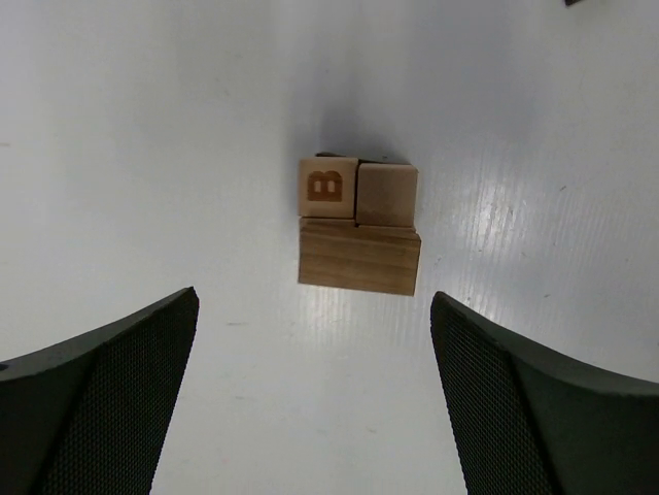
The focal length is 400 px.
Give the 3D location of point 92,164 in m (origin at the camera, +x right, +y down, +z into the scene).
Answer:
(-0.168, -0.061, 0.284)

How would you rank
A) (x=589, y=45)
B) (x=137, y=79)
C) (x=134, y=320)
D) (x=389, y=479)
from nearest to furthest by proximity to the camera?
(x=134, y=320) → (x=589, y=45) → (x=137, y=79) → (x=389, y=479)

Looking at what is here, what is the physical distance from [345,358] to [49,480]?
23.9 cm

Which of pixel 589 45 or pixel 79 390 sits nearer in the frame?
pixel 79 390

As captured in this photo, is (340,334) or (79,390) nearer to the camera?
(79,390)

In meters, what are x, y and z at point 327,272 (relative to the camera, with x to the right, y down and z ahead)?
(0.000, 0.012, 0.207)

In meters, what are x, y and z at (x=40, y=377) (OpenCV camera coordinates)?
(-0.051, 0.023, 0.071)

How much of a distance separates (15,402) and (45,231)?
0.959 feet

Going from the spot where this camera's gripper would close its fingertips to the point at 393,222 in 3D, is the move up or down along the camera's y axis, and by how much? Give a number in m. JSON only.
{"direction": "up", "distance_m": 0.032}

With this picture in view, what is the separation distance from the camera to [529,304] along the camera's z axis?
0.897 ft

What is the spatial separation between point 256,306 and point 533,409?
24.4 centimetres

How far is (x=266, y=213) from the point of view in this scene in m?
0.278

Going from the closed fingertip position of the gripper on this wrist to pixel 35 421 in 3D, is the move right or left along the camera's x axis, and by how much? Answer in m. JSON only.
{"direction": "left", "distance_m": 0.045}

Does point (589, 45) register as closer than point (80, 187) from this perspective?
Yes

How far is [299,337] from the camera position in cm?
30.2

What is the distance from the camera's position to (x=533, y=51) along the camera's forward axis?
9.11 inches

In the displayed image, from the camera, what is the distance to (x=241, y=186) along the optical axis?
275mm

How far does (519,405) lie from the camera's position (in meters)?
0.078

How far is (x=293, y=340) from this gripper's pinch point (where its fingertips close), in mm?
163

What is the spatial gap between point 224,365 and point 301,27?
0.808 ft

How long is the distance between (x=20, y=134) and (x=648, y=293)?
1.459ft

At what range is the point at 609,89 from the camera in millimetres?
232

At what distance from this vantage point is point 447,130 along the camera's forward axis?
0.249 m

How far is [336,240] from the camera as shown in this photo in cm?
20.2

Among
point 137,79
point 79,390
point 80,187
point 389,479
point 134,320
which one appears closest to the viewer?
point 79,390

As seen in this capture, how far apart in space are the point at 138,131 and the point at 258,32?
0.345ft

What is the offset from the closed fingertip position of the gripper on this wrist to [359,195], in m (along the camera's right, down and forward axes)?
(0.022, -0.046, 0.059)
